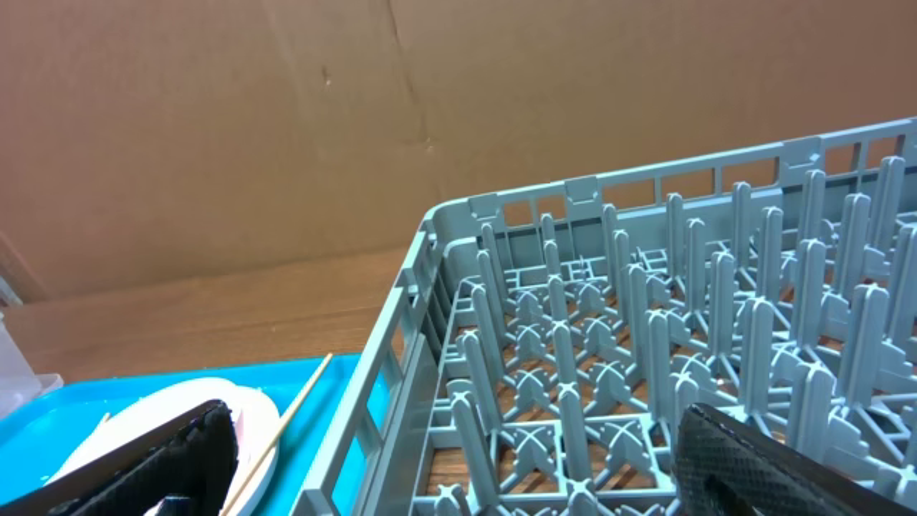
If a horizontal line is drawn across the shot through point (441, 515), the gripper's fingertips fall above it.
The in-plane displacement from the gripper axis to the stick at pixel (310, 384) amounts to 11.8 cm left and 17.8 cm down.
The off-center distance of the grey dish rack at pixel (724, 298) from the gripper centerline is 17.6 cm right.
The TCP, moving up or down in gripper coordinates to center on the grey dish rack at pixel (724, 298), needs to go 8.0 cm down.
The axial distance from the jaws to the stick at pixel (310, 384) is 22.4 cm.
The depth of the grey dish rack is 30.3 cm.
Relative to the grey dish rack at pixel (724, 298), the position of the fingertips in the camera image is lower.
